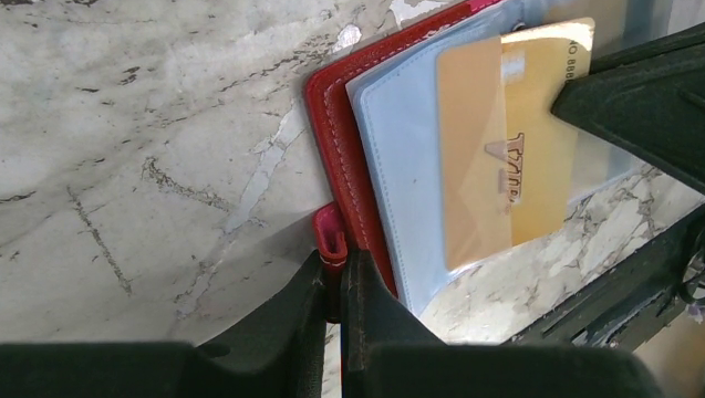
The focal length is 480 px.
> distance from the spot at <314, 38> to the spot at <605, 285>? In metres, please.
0.268 m
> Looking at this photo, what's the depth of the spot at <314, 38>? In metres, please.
0.119 m
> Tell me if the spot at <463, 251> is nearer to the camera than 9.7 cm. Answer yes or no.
no
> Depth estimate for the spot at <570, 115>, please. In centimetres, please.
15.9 cm
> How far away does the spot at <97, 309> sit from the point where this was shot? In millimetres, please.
117 mm
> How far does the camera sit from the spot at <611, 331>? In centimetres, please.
33.5 cm
